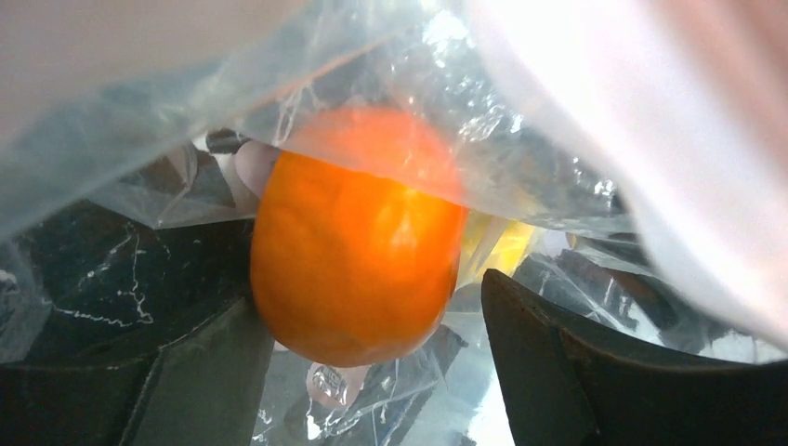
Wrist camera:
What's the distance from my viewpoint to the orange? A rough figure will do.
I'd say 10 cm.
